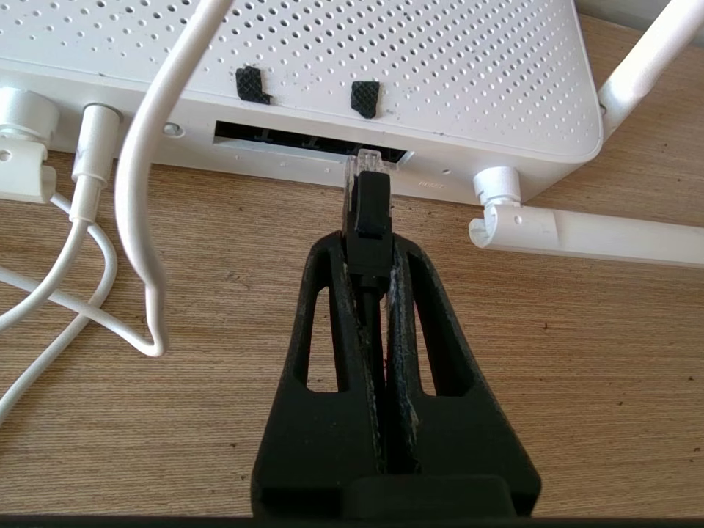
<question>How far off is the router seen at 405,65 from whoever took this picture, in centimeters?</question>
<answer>~15.2 centimeters</answer>
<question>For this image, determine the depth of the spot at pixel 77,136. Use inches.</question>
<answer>~5.4 inches</answer>
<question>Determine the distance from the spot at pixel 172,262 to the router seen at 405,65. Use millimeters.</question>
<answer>~95 millimeters</answer>
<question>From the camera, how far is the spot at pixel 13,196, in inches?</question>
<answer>~4.5 inches</answer>
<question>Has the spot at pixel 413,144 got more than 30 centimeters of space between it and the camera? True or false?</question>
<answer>false</answer>
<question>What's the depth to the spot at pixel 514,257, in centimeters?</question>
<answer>~18.7 centimeters</answer>
